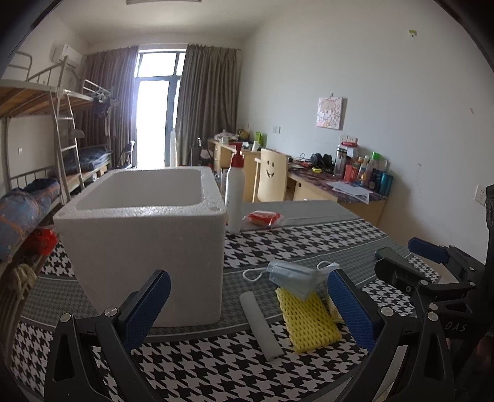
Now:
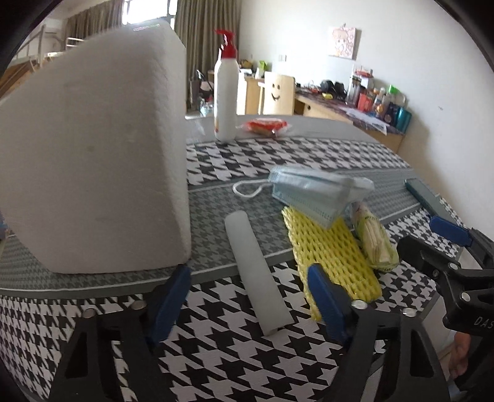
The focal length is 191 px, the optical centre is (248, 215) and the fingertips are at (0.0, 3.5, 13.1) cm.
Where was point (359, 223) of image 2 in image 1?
[327, 295]
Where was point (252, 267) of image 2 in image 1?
[257, 324]
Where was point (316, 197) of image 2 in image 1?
[297, 282]
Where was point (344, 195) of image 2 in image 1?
[313, 281]
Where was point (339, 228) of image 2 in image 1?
[313, 299]
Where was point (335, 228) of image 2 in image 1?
[310, 299]
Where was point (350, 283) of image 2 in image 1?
[319, 332]
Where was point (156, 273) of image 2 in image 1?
[197, 328]
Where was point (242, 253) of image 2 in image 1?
[251, 316]
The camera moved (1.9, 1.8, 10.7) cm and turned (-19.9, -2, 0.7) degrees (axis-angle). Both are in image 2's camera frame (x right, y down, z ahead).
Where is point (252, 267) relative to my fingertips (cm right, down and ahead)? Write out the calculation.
Same point in image 1: (257, 324)
Lens distortion: too large to triangulate
Estimated depth ≈ 13.9 cm
Right of the camera = (x − centre x) × depth ÷ focal length = (252 − 248) × 13.9 ÷ 191 = 0.3 cm
Down from the camera = (y − centre y) × depth ÷ focal length = (267 − 215) × 13.9 ÷ 191 = 3.8 cm
From the fingertips = (right, down, depth) − fingertips = (0.3, 3.8, 13.9) − (0.0, 3.5, 13.1) = (0.3, 0.3, 0.8) cm
Between the fingers? maybe
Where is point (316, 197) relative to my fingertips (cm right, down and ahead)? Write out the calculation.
Same point in image 1: (297, 282)
Lens distortion: too large to triangulate
Estimated depth ≈ 15.6 cm
Right of the camera ≈ 5.9 cm
Down from the camera ≈ -1.5 cm
From the fingertips = (right, down, depth) − fingertips = (5.9, -1.5, 15.6) − (0.0, 3.5, 13.1) = (5.9, -5.0, 2.5) cm
Between the fingers? no
